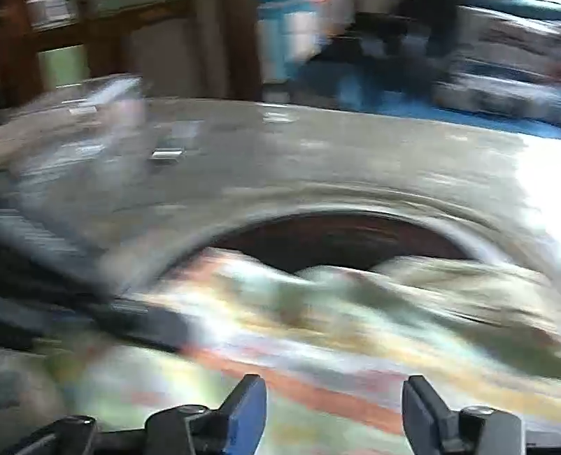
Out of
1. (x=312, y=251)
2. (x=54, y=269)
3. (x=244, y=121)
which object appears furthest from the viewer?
(x=244, y=121)

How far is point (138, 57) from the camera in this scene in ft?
10.113

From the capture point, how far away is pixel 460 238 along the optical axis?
0.341 m

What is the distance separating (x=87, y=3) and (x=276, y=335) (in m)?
3.111

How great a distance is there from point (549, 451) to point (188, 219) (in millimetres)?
363

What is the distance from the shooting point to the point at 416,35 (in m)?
1.467

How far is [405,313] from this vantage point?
0.809ft

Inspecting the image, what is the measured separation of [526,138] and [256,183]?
0.926 ft

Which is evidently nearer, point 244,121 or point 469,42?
point 244,121

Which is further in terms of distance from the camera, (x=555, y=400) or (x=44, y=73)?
(x=44, y=73)

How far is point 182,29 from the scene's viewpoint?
2.815 metres

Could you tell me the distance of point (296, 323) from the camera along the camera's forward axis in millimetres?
259

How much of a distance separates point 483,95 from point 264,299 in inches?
60.03

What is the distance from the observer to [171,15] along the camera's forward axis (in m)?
2.613

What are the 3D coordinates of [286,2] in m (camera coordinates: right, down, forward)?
(0.013, -1.536, 3.318)

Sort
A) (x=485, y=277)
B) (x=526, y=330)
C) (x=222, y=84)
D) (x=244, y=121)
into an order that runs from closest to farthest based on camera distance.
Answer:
(x=526, y=330) < (x=485, y=277) < (x=244, y=121) < (x=222, y=84)

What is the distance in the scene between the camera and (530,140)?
0.492 m

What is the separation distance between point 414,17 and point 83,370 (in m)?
1.858

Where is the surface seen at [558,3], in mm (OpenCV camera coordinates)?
(1023, -876, 1636)

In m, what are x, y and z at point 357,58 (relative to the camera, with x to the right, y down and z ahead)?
(0.219, -0.506, 1.482)

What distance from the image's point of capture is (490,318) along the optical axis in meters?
0.237

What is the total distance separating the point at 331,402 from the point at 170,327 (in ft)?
0.240
